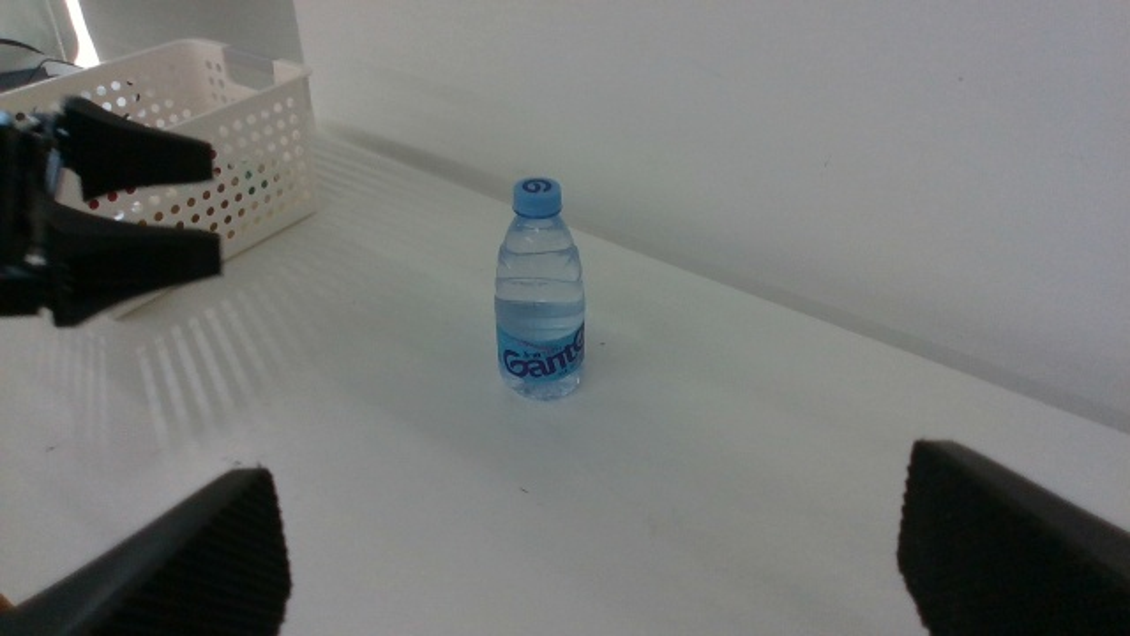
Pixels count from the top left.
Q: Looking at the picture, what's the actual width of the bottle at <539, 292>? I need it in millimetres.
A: 62 mm
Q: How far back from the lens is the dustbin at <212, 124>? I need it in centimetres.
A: 68.9 cm
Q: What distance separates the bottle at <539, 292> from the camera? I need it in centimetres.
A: 54.9 cm
